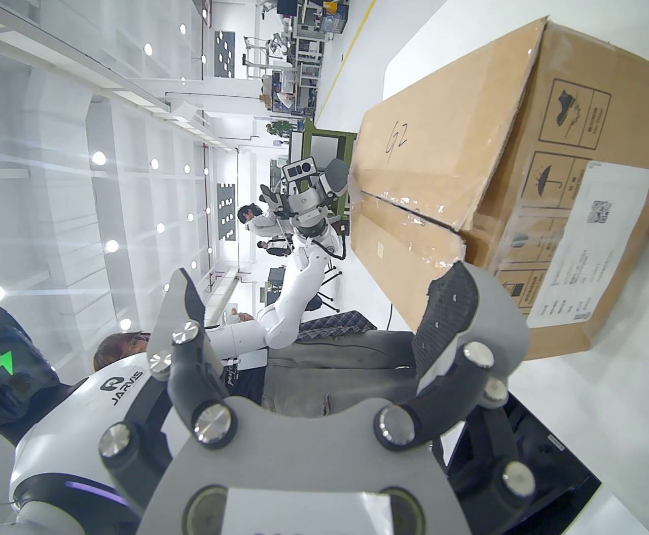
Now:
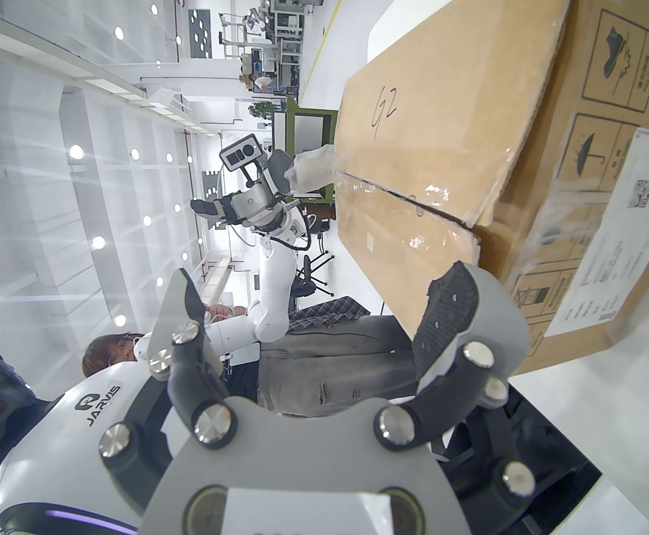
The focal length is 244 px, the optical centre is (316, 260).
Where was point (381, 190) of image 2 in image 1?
[392, 205]
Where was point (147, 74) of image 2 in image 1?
[172, 89]
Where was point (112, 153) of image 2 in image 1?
[133, 162]
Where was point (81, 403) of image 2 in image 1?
[106, 384]
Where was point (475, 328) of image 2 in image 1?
on the gripper
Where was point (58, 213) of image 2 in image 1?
[77, 214]
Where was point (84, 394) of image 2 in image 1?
[108, 377]
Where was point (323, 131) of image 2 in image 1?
[337, 151]
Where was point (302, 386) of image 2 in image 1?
[306, 393]
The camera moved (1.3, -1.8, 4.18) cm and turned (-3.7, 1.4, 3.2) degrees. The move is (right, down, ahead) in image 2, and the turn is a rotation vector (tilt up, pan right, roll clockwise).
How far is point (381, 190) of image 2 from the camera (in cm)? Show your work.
Same point in image 1: (392, 205)
Lens distortion: small
Corrected for the turn = (392, 205) rotated by (3.7, -1.4, -3.2) degrees = (383, 185)
Parallax in y = 185 - 190 = -5 px, too small to triangulate
Depth: about 23.7 cm
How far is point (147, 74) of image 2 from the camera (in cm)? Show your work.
Same point in image 1: (172, 89)
Lens distortion: too large to triangulate
Depth: about 533.4 cm
